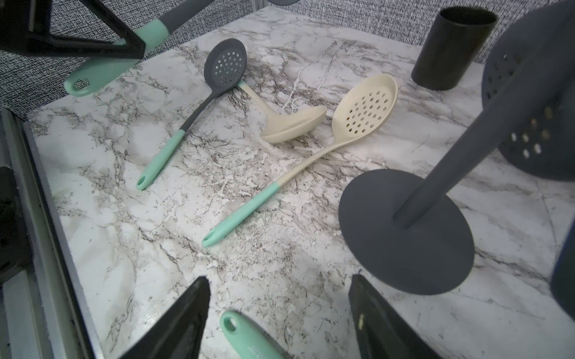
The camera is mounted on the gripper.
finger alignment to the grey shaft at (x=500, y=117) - 5 in right and 2 in up
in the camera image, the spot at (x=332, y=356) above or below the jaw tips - below
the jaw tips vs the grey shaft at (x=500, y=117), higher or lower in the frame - lower
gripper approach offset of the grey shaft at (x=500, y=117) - 2 in
